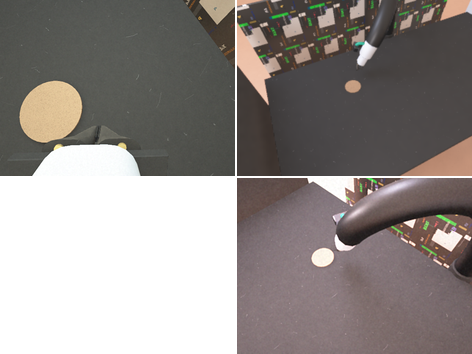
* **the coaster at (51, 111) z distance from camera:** 172 mm.
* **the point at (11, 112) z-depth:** 175 mm.
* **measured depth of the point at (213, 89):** 187 mm.
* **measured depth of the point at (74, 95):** 180 mm.
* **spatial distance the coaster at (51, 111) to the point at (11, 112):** 57 mm.
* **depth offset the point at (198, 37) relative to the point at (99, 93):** 32 mm.
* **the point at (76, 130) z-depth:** 169 mm.
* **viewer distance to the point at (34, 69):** 196 mm.
